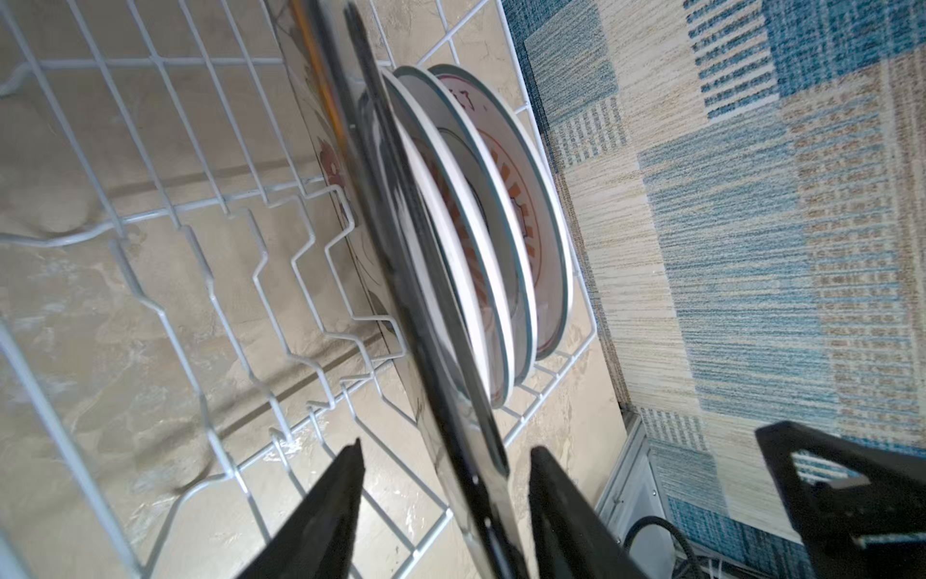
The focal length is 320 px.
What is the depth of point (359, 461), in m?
0.084
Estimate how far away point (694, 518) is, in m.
0.619
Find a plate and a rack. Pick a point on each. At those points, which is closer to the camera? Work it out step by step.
Plate: at (512, 149), depth ≈ 15.6 cm
Rack: at (284, 196), depth ≈ 25.1 cm
Compare the depths: 15.6 < 25.1
Closer to the camera: plate
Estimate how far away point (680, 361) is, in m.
0.530
